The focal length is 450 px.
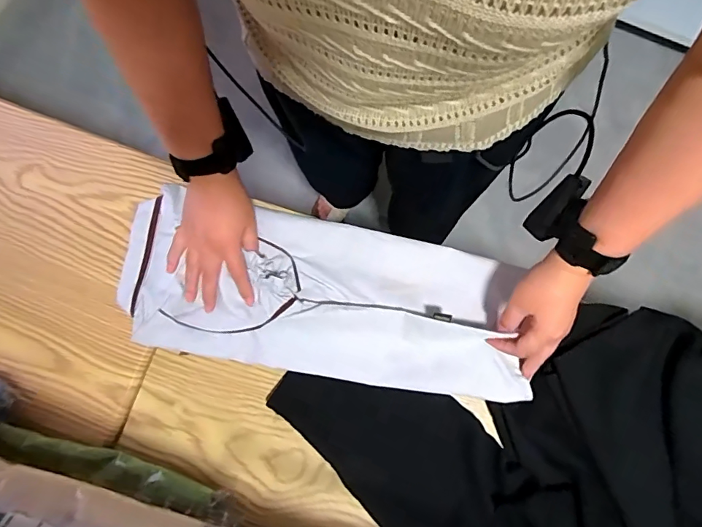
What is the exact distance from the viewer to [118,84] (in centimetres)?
144.3

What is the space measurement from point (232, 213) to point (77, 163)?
0.822ft

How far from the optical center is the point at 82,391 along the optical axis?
52.2 cm

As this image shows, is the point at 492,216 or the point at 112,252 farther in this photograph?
the point at 492,216

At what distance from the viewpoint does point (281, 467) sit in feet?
1.673

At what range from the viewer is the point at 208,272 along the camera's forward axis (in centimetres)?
51.1

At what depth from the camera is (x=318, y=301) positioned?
1.719 ft

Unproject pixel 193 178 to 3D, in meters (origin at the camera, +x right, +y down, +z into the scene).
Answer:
(-0.161, -0.087, 0.458)

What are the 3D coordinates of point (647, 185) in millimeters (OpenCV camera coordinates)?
(230, -60, 350)

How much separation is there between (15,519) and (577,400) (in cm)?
55.1

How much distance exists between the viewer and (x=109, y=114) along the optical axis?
4.636 ft

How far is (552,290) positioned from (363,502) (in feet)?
0.999

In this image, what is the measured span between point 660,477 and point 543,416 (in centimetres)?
13.4

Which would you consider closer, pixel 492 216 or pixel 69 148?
pixel 69 148

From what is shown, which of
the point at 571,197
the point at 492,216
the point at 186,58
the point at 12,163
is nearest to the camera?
the point at 186,58

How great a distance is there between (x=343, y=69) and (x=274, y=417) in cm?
38.1

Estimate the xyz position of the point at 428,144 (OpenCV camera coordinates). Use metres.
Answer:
(0.078, -0.120, 0.454)

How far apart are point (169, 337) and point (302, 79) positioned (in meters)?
0.327

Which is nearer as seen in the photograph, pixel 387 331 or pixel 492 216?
pixel 387 331

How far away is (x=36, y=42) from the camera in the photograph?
55.09 inches

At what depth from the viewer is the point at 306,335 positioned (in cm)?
50.9

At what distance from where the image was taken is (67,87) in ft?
4.504

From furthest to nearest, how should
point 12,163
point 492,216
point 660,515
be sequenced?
point 492,216, point 12,163, point 660,515
